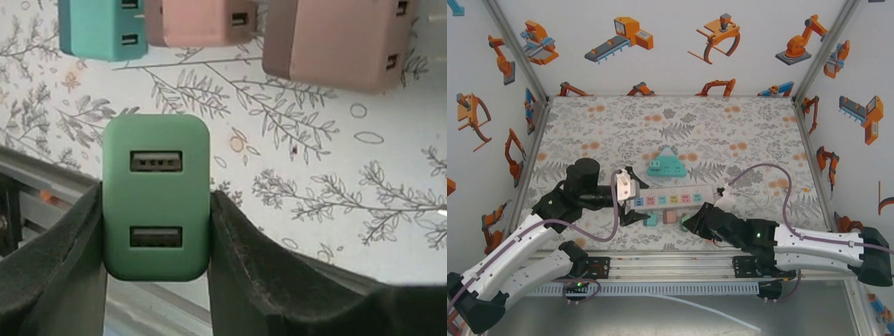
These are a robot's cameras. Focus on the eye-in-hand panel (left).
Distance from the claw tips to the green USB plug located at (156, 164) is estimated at 3 centimeters.
